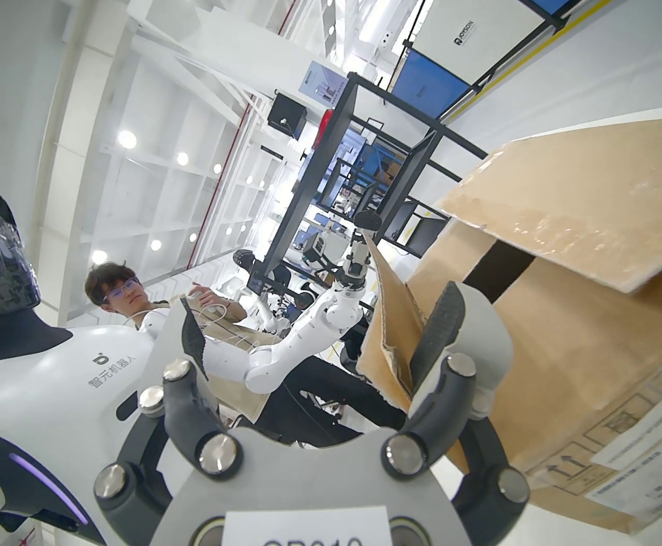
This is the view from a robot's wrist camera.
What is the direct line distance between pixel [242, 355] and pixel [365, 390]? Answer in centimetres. Roughly 58.8 centimetres.
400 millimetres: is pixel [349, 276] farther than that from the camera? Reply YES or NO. YES
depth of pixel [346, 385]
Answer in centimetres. Approximately 103.8 centimetres.
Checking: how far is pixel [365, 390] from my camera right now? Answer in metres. Close to 1.057 metres.
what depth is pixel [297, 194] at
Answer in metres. The camera is 0.920 metres from pixel [297, 194].
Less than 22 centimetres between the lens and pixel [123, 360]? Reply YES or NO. NO
